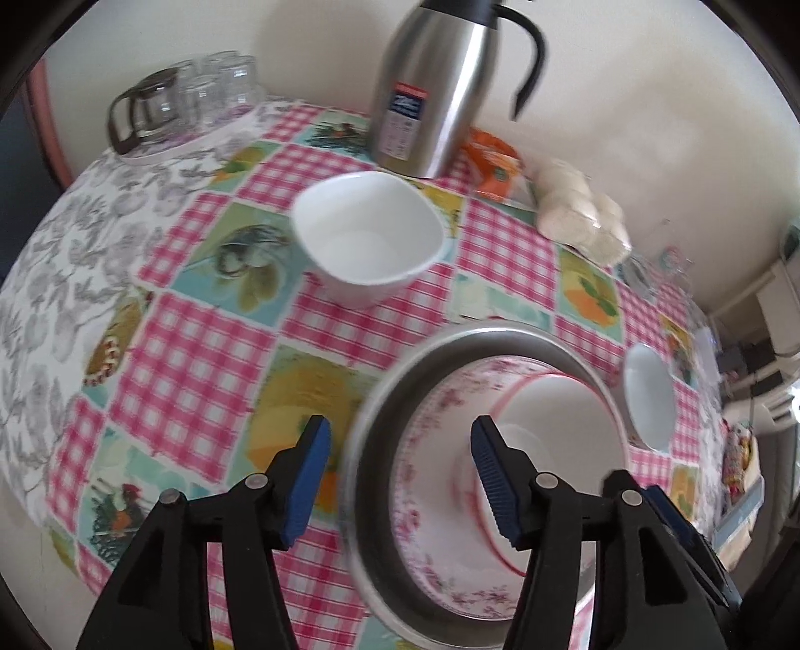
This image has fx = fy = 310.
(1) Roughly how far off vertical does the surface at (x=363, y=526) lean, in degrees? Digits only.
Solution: 75
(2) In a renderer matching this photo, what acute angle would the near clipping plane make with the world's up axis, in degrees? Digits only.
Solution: 61
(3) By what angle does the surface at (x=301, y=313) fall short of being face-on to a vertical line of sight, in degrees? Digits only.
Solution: 0
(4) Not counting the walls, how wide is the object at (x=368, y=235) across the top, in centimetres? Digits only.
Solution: 10.7
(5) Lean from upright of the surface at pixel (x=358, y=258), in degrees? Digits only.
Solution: 88
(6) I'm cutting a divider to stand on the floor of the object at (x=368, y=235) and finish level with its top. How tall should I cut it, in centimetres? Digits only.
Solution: 5.8
